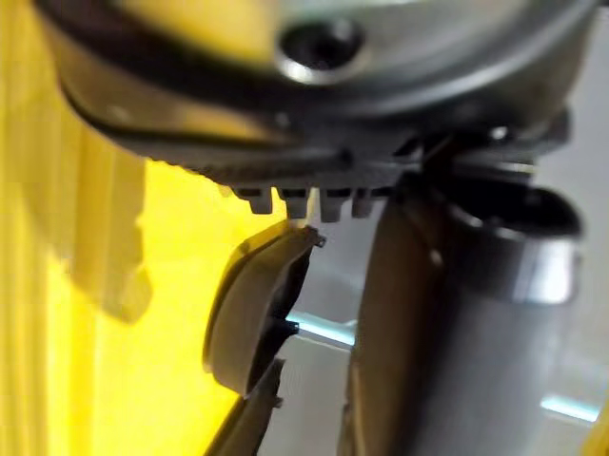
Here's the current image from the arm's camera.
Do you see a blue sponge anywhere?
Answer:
Nope.
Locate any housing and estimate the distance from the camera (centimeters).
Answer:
256,309, 23.8 cm
